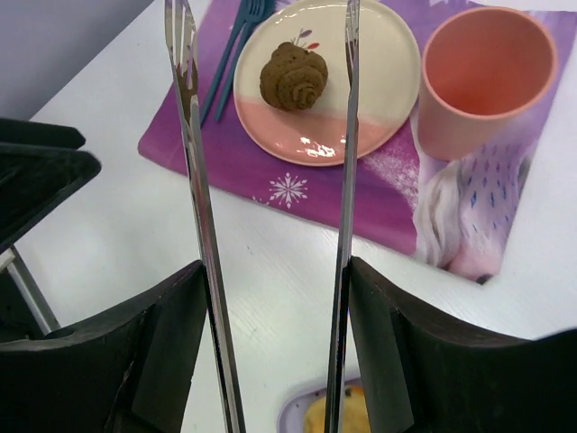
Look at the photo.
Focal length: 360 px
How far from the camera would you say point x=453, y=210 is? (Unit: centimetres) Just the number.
34.5
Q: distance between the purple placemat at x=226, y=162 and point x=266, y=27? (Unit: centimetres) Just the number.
17.1
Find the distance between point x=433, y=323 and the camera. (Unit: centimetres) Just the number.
7.9
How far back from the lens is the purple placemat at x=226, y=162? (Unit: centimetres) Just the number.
40.8
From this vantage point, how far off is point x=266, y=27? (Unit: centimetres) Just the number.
42.3
